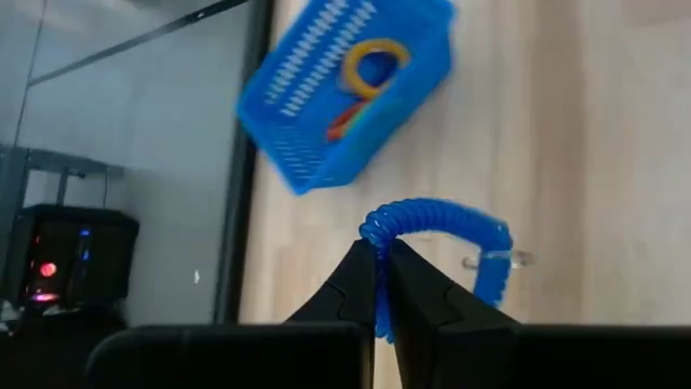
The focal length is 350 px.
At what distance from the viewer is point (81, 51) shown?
2.663 metres

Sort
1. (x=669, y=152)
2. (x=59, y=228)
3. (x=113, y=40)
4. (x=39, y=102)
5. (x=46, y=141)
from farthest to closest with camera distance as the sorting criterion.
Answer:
1. (x=39, y=102)
2. (x=46, y=141)
3. (x=113, y=40)
4. (x=59, y=228)
5. (x=669, y=152)

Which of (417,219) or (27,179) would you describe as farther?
(27,179)

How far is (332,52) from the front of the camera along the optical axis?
0.298 meters

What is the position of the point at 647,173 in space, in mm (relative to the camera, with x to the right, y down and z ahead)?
(160, -13, 185)

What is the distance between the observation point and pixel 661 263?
17.6cm

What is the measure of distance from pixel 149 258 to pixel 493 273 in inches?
82.46

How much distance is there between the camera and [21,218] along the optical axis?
1.735 metres

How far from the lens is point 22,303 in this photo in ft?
5.622

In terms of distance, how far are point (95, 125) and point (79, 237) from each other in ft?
3.188

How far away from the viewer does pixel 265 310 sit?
0.319 meters

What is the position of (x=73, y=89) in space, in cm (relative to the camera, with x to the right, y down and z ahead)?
(-210.6, -83.2, 265.2)

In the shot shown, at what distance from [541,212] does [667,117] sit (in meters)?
0.078

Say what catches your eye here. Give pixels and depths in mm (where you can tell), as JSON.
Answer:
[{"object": "blue basket", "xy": [344, 89], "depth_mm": 302}, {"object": "blue coiled band", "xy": [434, 215]}]

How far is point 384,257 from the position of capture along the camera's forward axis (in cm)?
9.4

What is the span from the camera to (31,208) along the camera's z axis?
1765 mm

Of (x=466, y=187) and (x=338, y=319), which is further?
(x=466, y=187)

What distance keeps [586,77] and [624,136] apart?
42 millimetres
